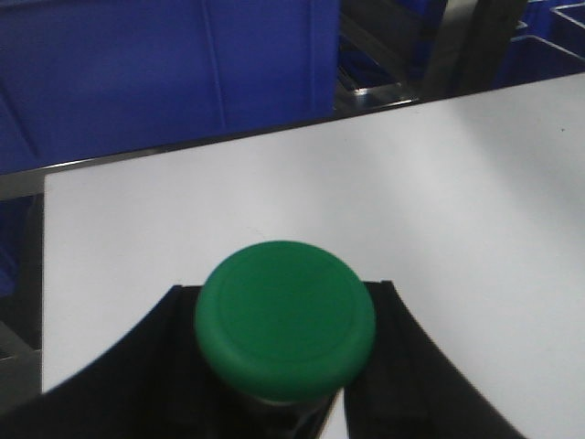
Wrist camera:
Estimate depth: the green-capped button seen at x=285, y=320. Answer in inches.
3.4 inches
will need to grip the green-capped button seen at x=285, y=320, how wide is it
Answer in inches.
1.4 inches
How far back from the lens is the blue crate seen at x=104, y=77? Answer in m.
0.420 metres
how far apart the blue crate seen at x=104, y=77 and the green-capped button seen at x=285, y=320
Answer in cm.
39.7 centimetres
